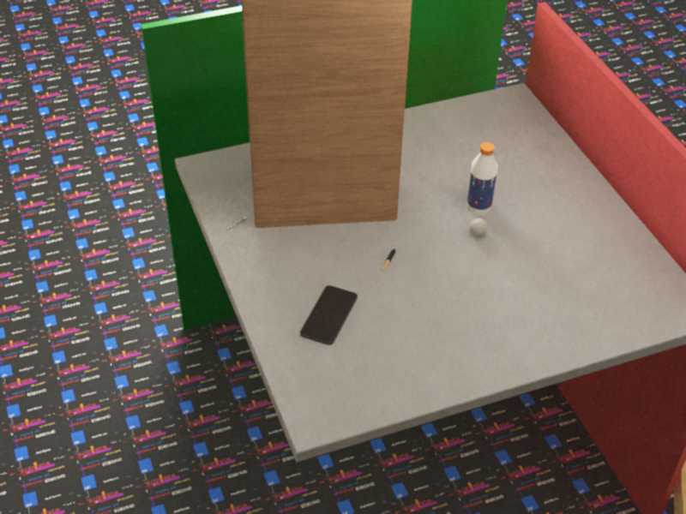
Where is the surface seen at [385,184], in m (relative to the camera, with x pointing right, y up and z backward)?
(0.092, 0.157, -2.279)

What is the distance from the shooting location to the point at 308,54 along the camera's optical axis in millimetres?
2027

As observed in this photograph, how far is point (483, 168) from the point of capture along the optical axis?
228.6 cm

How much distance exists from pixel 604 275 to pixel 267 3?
0.92 m

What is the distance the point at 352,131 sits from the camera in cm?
216.8

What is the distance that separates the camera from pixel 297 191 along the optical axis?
2.27 meters

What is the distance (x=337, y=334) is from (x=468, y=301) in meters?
0.29

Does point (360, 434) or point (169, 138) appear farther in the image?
point (169, 138)

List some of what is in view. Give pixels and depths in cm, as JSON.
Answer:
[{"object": "bottle", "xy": [482, 181], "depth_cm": 230.5}]

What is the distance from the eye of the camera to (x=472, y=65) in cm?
285.5

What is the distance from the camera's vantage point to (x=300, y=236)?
2316 mm

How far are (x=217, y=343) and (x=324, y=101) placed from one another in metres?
1.21

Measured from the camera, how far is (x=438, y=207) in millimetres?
2389

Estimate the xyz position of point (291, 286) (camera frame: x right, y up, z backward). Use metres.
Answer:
(-0.109, -0.062, -2.205)

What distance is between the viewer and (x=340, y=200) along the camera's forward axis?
230.0 cm

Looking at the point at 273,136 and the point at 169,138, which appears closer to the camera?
the point at 273,136

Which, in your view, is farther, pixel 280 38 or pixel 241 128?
pixel 241 128

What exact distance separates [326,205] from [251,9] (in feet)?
1.69
